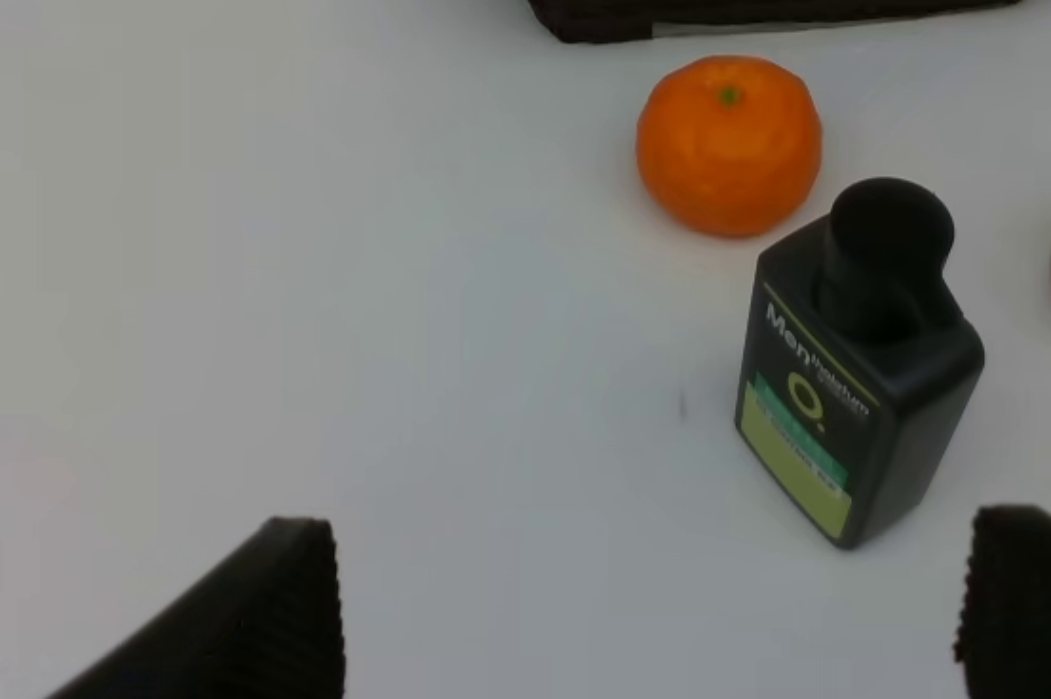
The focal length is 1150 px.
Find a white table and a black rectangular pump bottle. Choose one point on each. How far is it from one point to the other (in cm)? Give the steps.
White table: at (287, 187), depth ~ 48.0 cm
Black rectangular pump bottle: at (856, 378), depth ~ 31.9 cm
Offset in the image plane ~ 21.3 cm
Depth offset = 48.0 - 31.9 = 16.1 cm
Distance = sqrt(offset in the image plane**2 + depth offset**2) = sqrt(21.3**2 + 16.1**2) = 26.7 cm
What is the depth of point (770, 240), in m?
0.465
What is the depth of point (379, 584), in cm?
37.9
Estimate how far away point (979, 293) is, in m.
0.452
